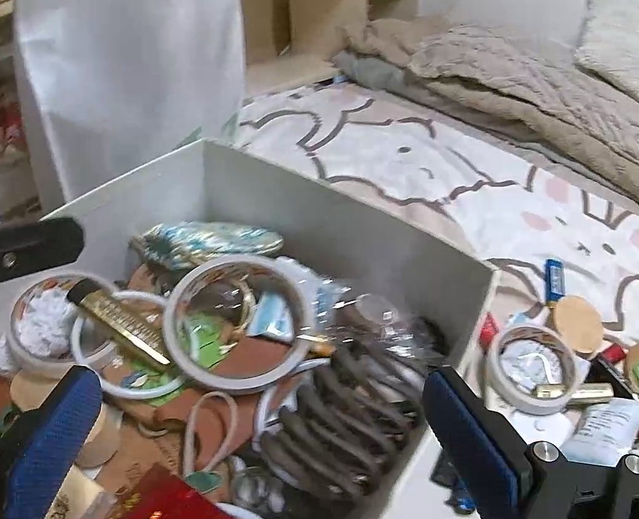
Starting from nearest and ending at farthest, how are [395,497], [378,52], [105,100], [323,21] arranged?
[395,497]
[105,100]
[378,52]
[323,21]

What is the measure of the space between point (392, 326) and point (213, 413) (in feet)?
0.388

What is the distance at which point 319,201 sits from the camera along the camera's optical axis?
284mm

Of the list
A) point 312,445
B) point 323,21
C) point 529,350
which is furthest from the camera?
point 323,21

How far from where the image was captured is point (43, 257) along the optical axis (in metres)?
0.107

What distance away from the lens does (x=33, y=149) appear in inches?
11.06

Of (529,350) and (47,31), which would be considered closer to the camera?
(47,31)

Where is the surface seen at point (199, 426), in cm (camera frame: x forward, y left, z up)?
(18.4, 6.3, -9.1)

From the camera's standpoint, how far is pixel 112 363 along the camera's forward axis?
0.205 meters

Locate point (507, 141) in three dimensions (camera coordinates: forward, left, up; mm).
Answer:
(659, -375, 228)

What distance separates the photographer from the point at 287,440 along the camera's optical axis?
15.9 cm

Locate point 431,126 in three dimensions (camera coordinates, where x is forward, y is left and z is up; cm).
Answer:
(64.5, -21.0, 24.0)

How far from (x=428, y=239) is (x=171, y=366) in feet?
0.602

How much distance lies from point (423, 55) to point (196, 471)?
821 millimetres

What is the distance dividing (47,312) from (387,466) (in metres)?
0.229

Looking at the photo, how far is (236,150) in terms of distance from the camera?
0.303 meters

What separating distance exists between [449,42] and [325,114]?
1.098 ft

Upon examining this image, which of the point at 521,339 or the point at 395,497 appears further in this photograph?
the point at 521,339

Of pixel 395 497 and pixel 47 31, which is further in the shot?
pixel 47 31

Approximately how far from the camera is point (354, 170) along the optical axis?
52.5 cm

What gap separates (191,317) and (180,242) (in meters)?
0.052

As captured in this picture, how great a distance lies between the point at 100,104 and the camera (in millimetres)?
279

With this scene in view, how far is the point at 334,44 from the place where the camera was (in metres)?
0.852
